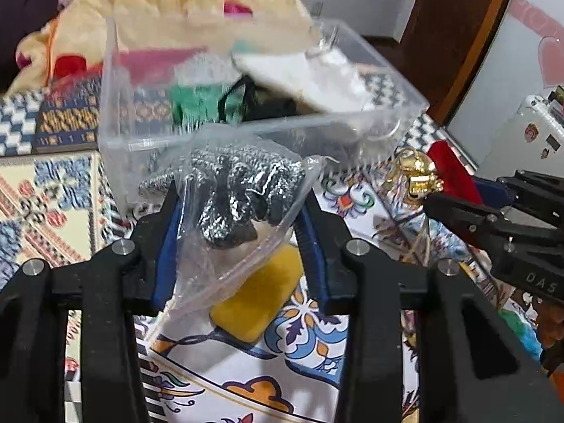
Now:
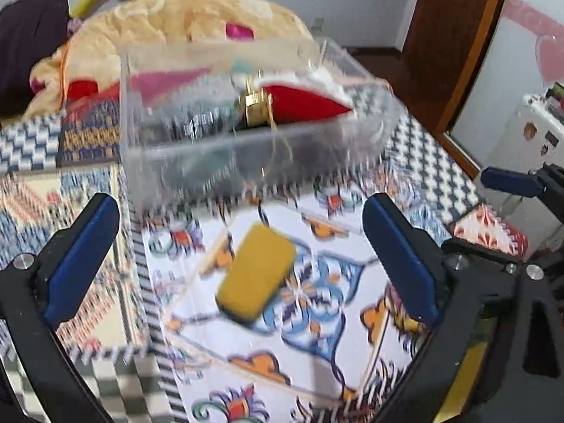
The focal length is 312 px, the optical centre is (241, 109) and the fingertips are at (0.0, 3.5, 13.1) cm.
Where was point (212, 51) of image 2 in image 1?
[210, 29]
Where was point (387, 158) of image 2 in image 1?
[399, 156]
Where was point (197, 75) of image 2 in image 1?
[191, 54]
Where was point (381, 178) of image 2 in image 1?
[393, 177]
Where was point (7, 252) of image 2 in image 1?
out of view
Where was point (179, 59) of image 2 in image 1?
[173, 36]
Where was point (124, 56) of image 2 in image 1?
[112, 30]
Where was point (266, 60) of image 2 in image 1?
[270, 40]
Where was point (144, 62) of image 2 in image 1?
[135, 38]
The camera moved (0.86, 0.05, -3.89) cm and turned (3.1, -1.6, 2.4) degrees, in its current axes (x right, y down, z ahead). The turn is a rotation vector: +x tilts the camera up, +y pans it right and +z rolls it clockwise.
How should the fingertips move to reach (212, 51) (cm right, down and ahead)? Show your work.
Match in image 1: (210, 29)
Lens distortion: small
With the camera's turn undone = (210, 29) rotated by (-3.1, 1.6, -2.4) degrees = (216, 48)
Disparity in x = 216 - 212 = 4 px, too small to triangulate
Depth ≈ 34.4 cm
Right of the camera = (x - centre x) × depth / focal length = (212 - 241) × 34.4 / 312 = -3.2 cm
Down from the camera = (y - centre y) × depth / focal length = (51 - 109) × 34.4 / 312 = -6.4 cm
Offset = (right, down, depth) - fingertips = (-3.2, -6.4, 34.4) - (0.0, 3.5, 13.1) = (-3.2, -9.9, 21.3) cm
Between the fingers? no
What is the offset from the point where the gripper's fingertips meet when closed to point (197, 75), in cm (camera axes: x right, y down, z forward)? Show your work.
Match in image 1: (191, 54)
Lens distortion: small
With the camera's turn undone = (191, 54) rotated by (-3.1, 1.6, -2.4) degrees = (198, 73)
Disparity in y = 73 - 75 = -2 px, too small to triangulate
Depth ≈ 35.2 cm
Right of the camera ≈ -5.1 cm
Down from the camera ≈ -3.9 cm
Offset = (right, down, depth) - fingertips = (-5.1, -3.9, 35.2) - (0.0, 3.5, 13.1) = (-5.1, -7.4, 22.1) cm
Between the fingers? no
